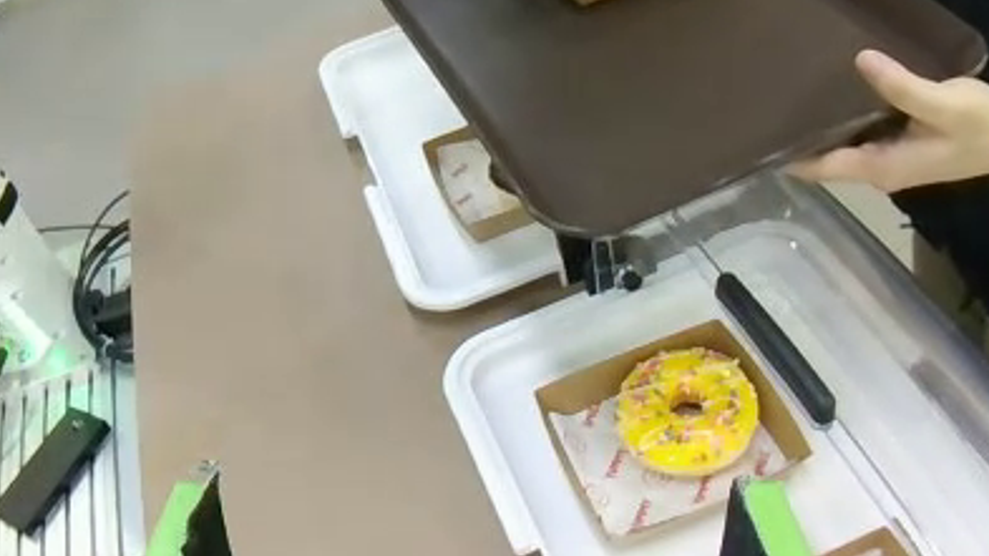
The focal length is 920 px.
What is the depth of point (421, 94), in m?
0.96
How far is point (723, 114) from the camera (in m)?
0.48
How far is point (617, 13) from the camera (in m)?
0.58
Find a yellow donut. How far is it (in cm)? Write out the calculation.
Position in the image: (688, 444)
Opposite edges: (617, 412), (756, 412)
Apparent size = 756 − 617 = 139 px
True size ≈ 9.1 cm
Depth = focal length × true size ÷ apparent size = 920 × 9.1 ÷ 139 = 60.2 cm
